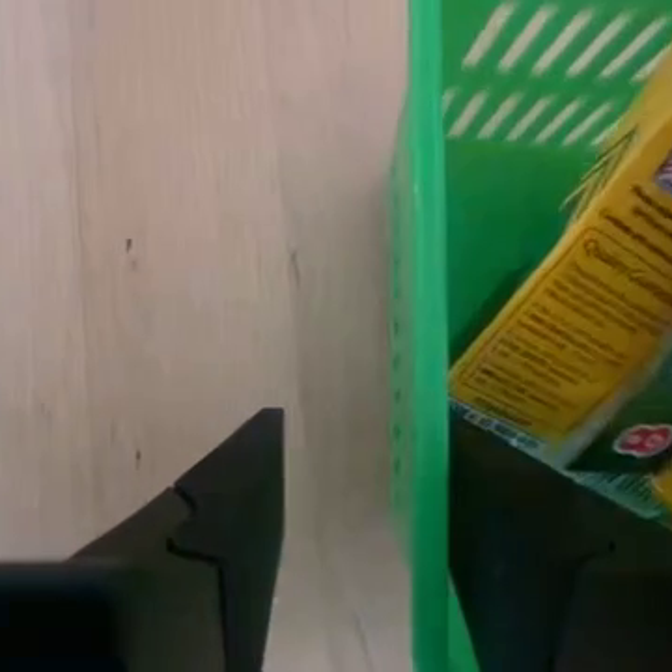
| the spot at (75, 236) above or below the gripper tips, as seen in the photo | above |
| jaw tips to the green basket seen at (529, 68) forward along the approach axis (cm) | 4.0 |
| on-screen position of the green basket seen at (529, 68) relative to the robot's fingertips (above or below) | above |
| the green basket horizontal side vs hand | right |
